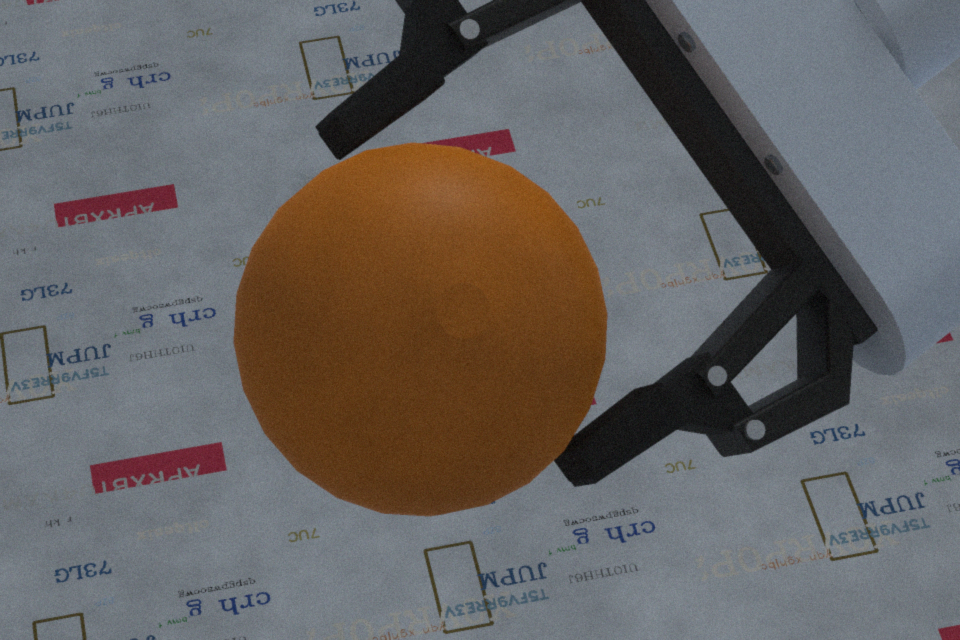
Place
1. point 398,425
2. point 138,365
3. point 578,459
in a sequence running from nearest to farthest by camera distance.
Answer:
point 398,425 < point 578,459 < point 138,365

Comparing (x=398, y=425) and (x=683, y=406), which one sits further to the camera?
(x=683, y=406)

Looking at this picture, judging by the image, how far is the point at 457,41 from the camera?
1.864 feet

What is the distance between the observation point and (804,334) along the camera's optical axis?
1.953 feet

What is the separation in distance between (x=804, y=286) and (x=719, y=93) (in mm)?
48

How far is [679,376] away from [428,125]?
1329 millimetres

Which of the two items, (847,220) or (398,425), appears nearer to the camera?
(398,425)

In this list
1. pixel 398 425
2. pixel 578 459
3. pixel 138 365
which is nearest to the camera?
pixel 398 425

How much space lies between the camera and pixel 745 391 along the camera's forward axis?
5.606 feet

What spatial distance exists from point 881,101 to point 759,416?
77 millimetres

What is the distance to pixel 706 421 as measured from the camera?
574 millimetres

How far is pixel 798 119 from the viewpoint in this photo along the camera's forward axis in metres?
0.573

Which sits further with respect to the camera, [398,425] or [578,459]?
[578,459]

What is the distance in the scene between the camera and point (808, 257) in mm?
583

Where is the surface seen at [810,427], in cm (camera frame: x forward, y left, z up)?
(168.6, -21.9, -7.1)

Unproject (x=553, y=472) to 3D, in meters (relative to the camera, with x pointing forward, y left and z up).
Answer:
(1.666, -0.048, -0.100)

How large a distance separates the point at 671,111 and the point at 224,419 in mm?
1139

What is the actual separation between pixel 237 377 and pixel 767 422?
3.859ft

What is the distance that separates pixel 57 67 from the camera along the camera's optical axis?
1.945 meters

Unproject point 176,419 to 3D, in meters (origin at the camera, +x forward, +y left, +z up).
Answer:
(1.705, 0.203, -0.067)

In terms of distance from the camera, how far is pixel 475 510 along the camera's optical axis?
5.403ft

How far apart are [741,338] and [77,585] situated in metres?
1.099

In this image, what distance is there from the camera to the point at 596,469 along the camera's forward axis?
564mm
